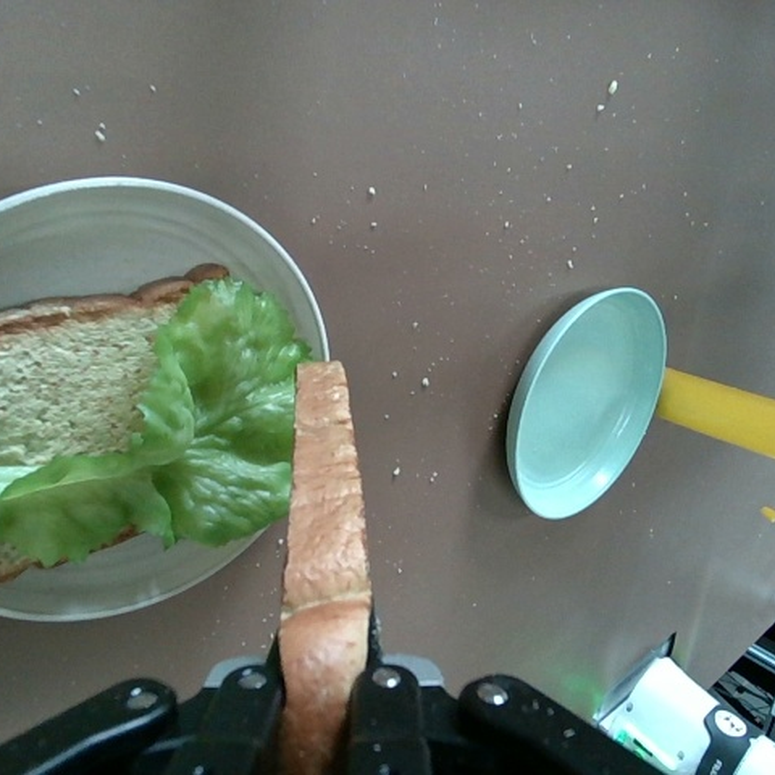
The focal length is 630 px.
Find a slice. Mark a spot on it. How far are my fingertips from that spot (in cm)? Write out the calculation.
Where the fingertips would meet: pixel (331, 630), depth ≈ 16.4 cm
Slice: pixel (326, 590), depth ≈ 13.2 cm
Ahead = object depth - fingertip depth = 13.2 - 16.4 = -3.2 cm
Right of the fingertips ≈ 0.1 cm
Down from the fingertips ≈ -2.1 cm
Total distance = √(ahead² + right² + down²) = √((-3.2)² + 0.1² + (-2.1)²) = 3.8 cm
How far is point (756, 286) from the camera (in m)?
0.699
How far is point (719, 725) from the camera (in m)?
0.782
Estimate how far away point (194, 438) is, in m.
0.273
